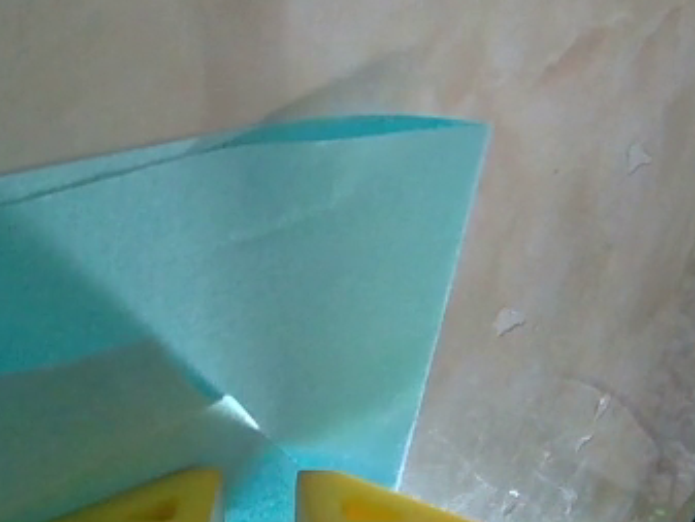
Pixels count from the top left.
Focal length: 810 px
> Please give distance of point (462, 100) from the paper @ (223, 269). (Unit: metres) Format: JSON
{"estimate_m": 0.045}
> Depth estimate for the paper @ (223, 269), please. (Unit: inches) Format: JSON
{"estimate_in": 3.3}
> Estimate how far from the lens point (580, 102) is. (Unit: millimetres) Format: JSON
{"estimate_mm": 143}
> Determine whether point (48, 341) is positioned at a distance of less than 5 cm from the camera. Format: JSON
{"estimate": false}
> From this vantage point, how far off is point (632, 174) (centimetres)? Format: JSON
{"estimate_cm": 17.6}
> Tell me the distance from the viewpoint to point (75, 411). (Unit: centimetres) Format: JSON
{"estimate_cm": 7.4}
